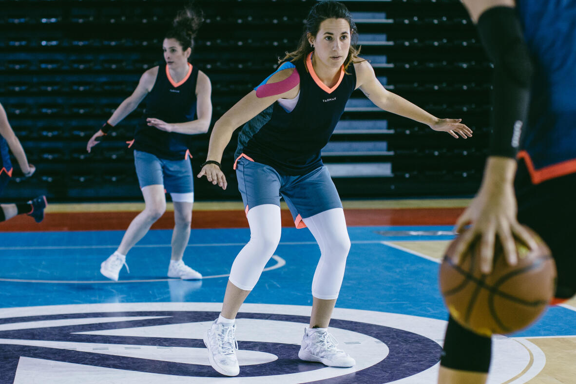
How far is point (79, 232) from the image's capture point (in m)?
8.40

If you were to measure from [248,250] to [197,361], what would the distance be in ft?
1.87

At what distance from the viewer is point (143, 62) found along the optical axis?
1269cm

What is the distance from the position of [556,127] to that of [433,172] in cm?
1187

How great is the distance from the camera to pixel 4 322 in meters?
4.20

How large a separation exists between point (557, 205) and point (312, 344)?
188cm

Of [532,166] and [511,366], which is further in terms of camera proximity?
[511,366]

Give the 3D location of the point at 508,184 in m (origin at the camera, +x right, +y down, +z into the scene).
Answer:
(0.45, -0.02, 1.62)

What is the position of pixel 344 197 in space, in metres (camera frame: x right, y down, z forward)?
(0.92, 0.09, 12.94)

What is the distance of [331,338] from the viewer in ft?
11.4

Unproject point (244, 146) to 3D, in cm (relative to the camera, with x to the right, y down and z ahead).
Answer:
(-20, -21, 361)

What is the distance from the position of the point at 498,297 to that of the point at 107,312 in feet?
10.6

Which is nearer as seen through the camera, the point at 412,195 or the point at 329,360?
the point at 329,360

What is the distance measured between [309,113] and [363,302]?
69.4 inches

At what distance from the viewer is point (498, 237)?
5.32ft

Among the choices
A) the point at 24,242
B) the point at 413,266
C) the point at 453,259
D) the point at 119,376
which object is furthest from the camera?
the point at 24,242

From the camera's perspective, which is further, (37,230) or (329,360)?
(37,230)

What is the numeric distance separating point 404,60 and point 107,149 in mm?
5217

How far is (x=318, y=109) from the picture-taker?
3.42 meters

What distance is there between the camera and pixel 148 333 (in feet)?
13.1

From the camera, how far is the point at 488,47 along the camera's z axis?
167cm

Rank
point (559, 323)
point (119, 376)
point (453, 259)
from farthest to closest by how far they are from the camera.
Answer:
point (559, 323) > point (119, 376) > point (453, 259)

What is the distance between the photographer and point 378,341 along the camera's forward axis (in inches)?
151
